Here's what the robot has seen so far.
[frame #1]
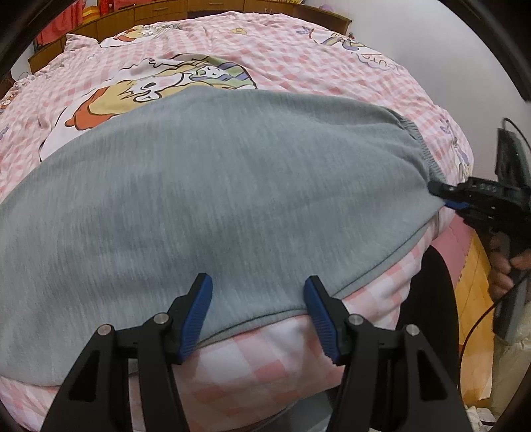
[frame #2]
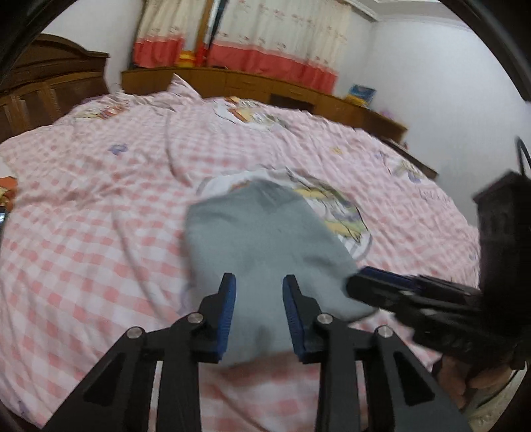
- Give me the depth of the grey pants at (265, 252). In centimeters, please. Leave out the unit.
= 20.7
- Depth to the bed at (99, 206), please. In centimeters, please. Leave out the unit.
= 25.7
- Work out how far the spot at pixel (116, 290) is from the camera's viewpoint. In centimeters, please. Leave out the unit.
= 16.2
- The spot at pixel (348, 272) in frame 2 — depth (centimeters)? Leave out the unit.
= 19.7
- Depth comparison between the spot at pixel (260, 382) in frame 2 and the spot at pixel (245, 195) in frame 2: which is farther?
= spot at pixel (245, 195) in frame 2
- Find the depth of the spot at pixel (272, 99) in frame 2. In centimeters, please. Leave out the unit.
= 196.1
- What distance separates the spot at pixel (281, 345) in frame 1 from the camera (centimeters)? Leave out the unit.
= 9.6
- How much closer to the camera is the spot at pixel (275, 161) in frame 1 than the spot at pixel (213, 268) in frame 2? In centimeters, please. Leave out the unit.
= 4.0
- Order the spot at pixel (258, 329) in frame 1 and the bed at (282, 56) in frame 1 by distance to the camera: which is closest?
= spot at pixel (258, 329) in frame 1
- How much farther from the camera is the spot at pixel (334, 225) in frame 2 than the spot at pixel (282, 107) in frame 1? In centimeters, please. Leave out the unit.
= 16.6
